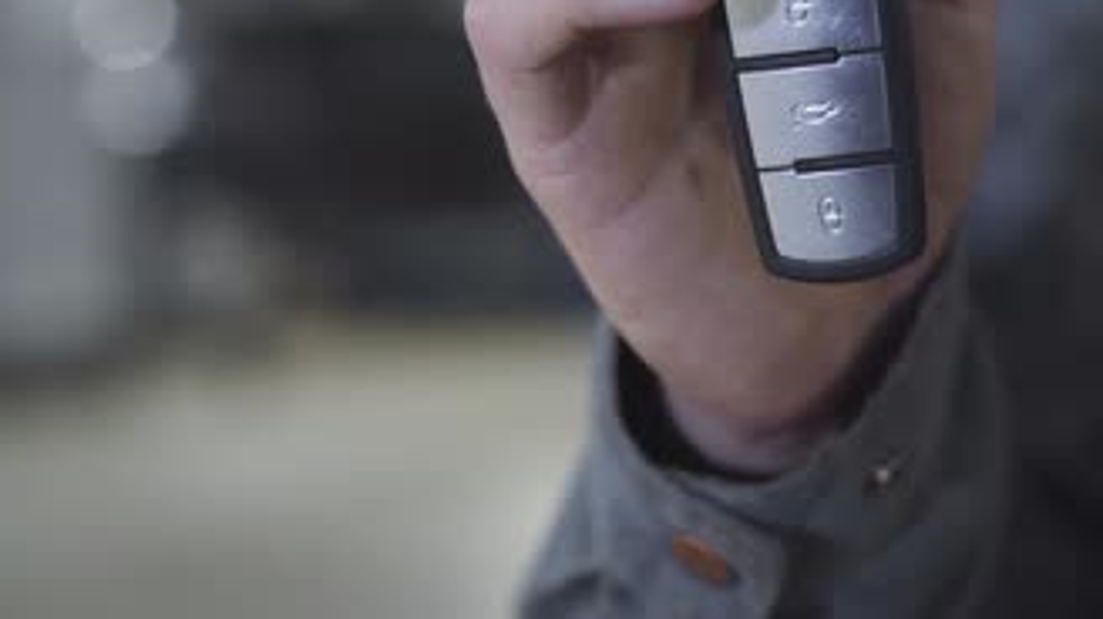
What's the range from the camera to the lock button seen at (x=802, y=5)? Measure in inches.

Around 17.7 inches.

